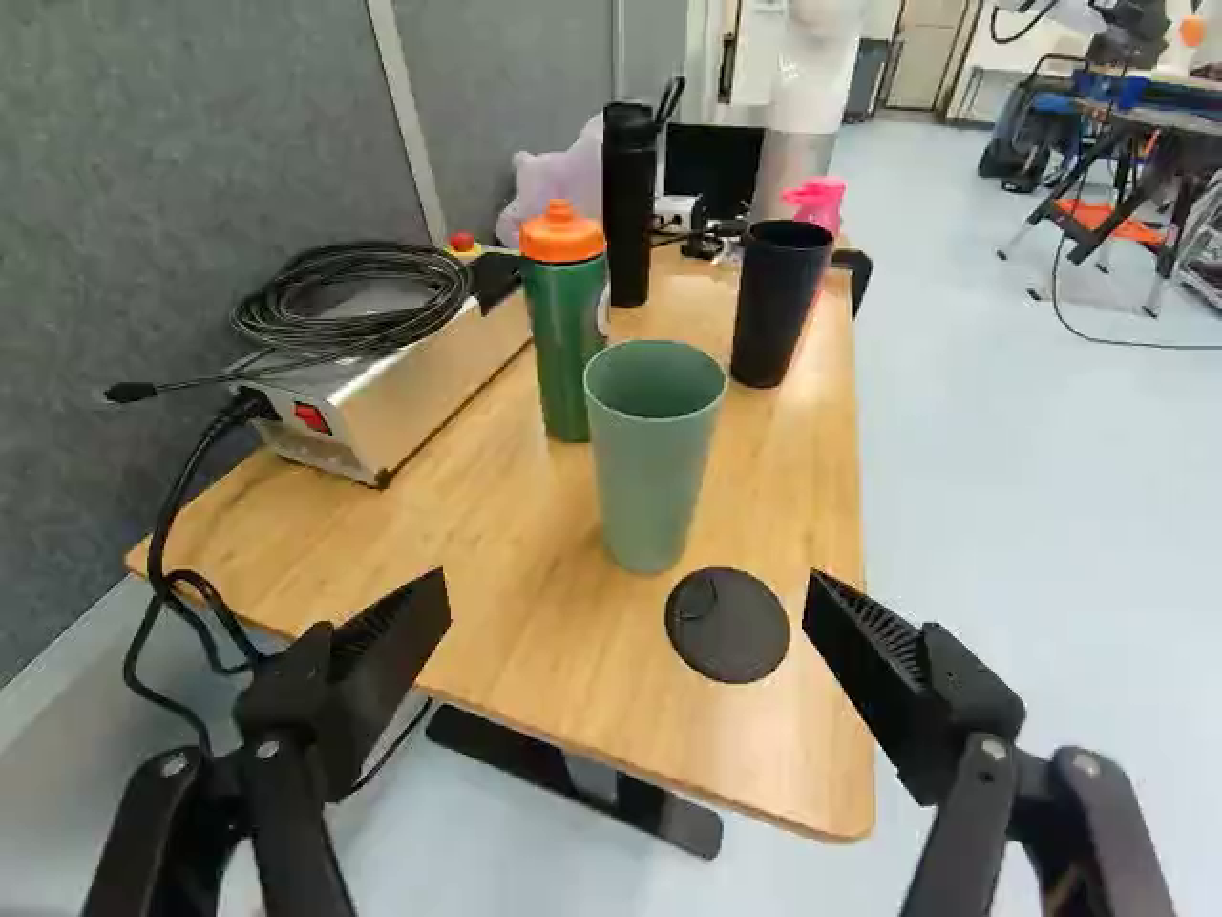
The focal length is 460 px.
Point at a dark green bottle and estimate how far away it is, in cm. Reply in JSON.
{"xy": [562, 243], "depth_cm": 34.3}
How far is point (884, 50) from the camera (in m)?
5.92
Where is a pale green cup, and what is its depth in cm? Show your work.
Pixel: (655, 392)
Opposite edges: (654, 341), (654, 572)
Size in the image = 572 − 341 = 231 px
Actual size ≈ 17.4 cm
Depth = focal length × actual size ÷ size in the image = 460 × 17.4 ÷ 231 = 34.6 cm
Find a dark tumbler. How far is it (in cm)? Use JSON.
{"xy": [787, 253], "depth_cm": 43.4}
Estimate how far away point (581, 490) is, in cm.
43.5
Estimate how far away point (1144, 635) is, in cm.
107.6
